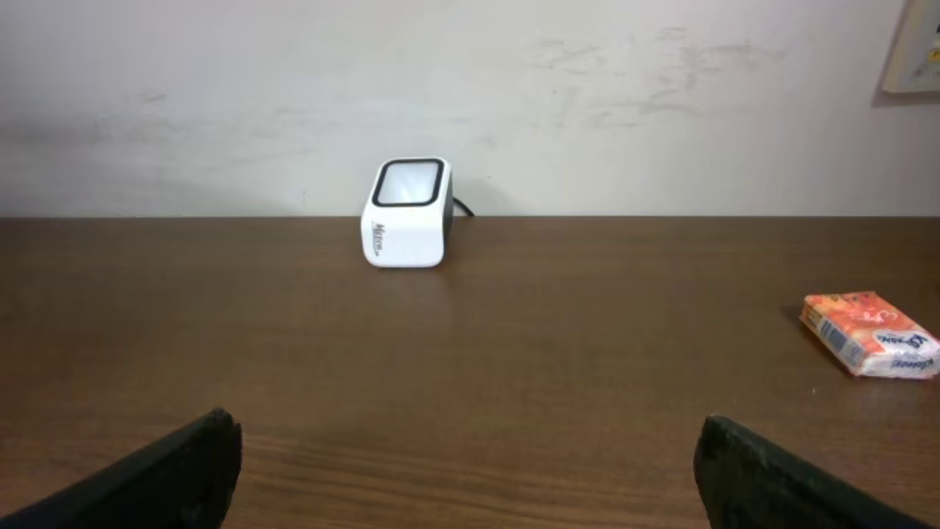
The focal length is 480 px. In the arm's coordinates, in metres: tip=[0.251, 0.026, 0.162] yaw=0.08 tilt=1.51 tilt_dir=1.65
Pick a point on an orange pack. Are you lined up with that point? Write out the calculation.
Orange pack: at (870, 334)
Spot straight below the gripper: below the image
Offset right in the image: about 0.281 m
Offset up in the image: about 0.212 m
Image right, in the arm's axes = (cos(yaw), sin(yaw)) = (cos(0.08), sin(0.08)) = (0.997, 0.080)
Image up, in the arm's axes = (-sin(yaw), cos(yaw)) = (-0.080, 0.997)
Move = offset right * image right + offset up * image up = 0.281 * (0.997, 0.080) + 0.212 * (-0.080, 0.997) = (0.263, 0.234) m
New position = tip + move = (0.251, 0.026) + (0.263, 0.234) = (0.514, 0.260) m
Length of the move = sqrt(0.263^2 + 0.234^2) = 0.352 m
Lined up (within 0.02 m)? 0.352 >= 0.02, so no
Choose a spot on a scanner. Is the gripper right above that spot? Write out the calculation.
Scanner: at (407, 215)
Spot straight below the gripper: below the image
Offset right in the image: about -0.072 m
Offset up in the image: about 0.400 m
Image right, in the arm's axes = (cos(yaw), sin(yaw)) = (cos(0.08), sin(0.08)) = (0.997, 0.080)
Image up, in the arm's axes = (-sin(yaw), cos(yaw)) = (-0.080, 0.997)
Move = offset right * image right + offset up * image up = -0.072 * (0.997, 0.080) + 0.400 * (-0.080, 0.997) = (-0.104, 0.393) m
New position = tip + move = (0.251, 0.026) + (-0.104, 0.393) = (0.147, 0.419) m
Length of the move = sqrt((-0.104)^2 + 0.393^2) = 0.407 m
Lined up (within 0.02 m)? 0.407 >= 0.02, so no
